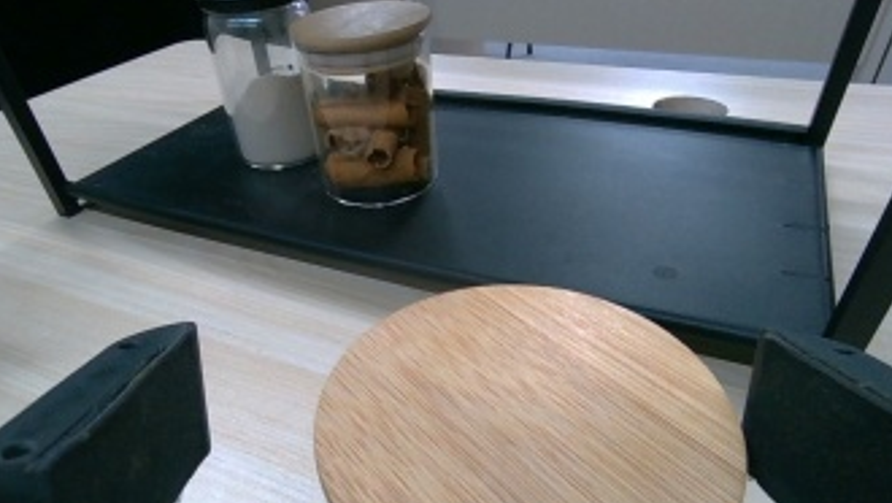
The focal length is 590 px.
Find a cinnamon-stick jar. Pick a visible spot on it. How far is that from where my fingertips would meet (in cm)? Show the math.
Where the fingertips would meet: pixel (462, 340), depth ~ 11.2 cm
Cinnamon-stick jar: pixel (358, 41), depth ~ 27.0 cm
Ahead = object depth - fingertip depth = 27.0 - 11.2 = 15.8 cm
Right of the fingertips ~ -3.5 cm
Down from the fingertips ~ -12.8 cm
Total distance = sqrt(ahead**2 + right**2 + down**2) = sqrt(15.8**2 + (-3.5)**2 + (-12.8)**2) = 20.6 cm
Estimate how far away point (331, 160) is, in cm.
31.6
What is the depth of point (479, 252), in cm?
28.8
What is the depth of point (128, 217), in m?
0.351
